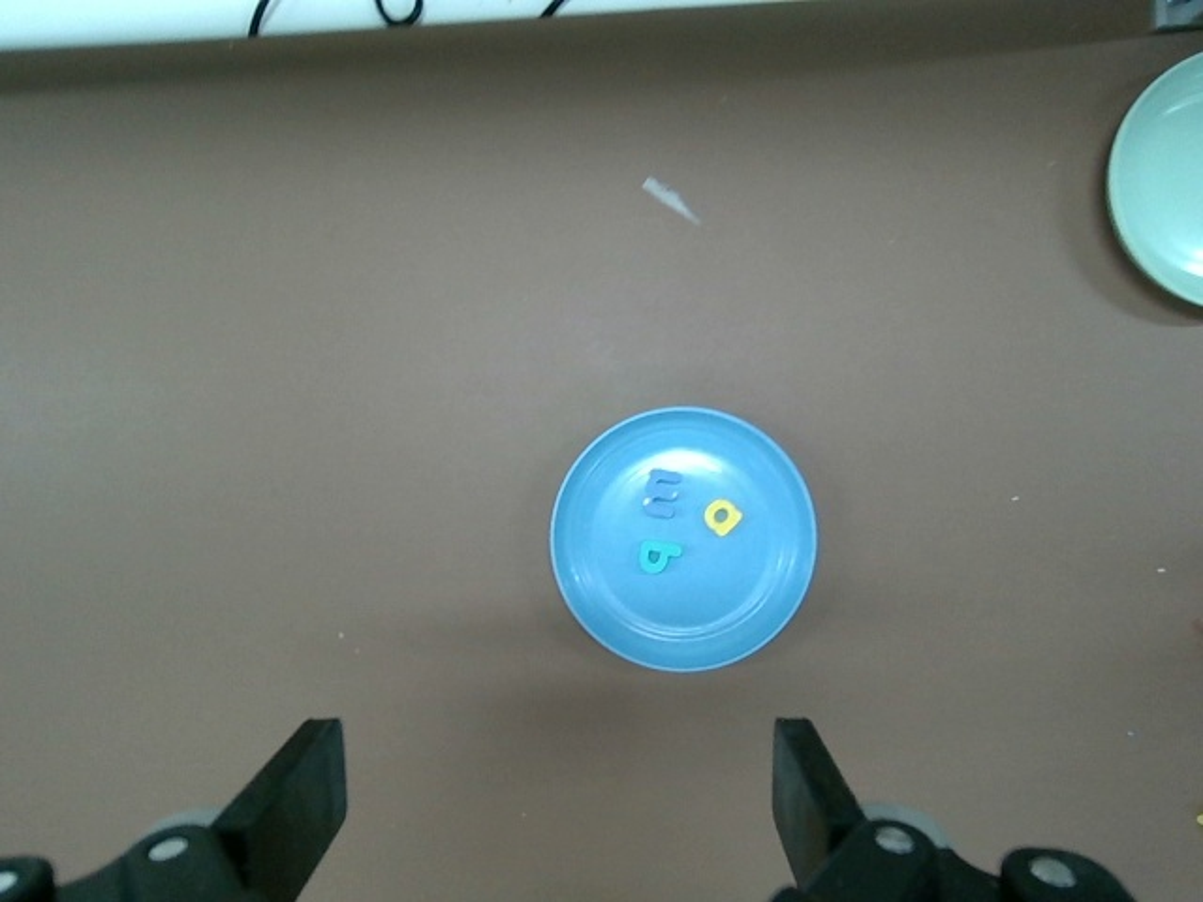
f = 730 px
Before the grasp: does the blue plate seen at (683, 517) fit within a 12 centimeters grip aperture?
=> No
